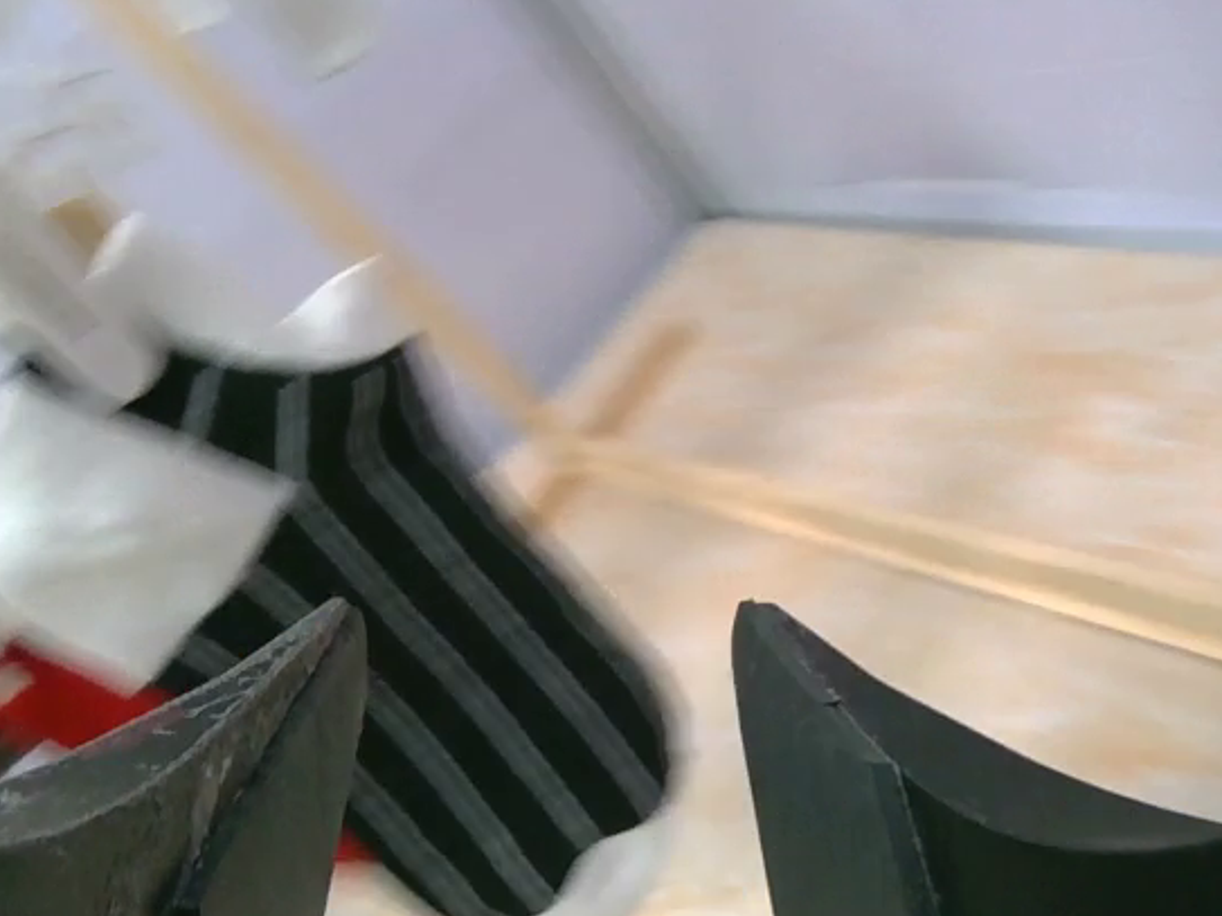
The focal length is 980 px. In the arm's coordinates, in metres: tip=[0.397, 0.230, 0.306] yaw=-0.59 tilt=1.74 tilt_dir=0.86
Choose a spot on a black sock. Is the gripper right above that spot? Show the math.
Black sock: at (460, 590)
Where the gripper would land: below the picture
Error right in the picture ≈ -0.049 m
Error up in the picture ≈ 0.060 m
Picture right, in the arm's axes = (cos(yaw), sin(yaw)) = (cos(-0.59), sin(-0.59)) = (0.831, -0.556)
Picture up, in the arm's axes = (-sin(yaw), cos(yaw)) = (0.556, 0.831)
Move = error right · picture right + error up · picture up = -0.049 · (0.831, -0.556) + 0.060 · (0.556, 0.831) = (-0.007, 0.077) m
Target = tip + move = (0.397, 0.230) + (-0.007, 0.077) = (0.390, 0.307) m
Length of the move = √((-0.007)² + 0.077²) = 0.077 m
Lined up (within 0.02 m)? 0.077 ≥ 0.02, so no
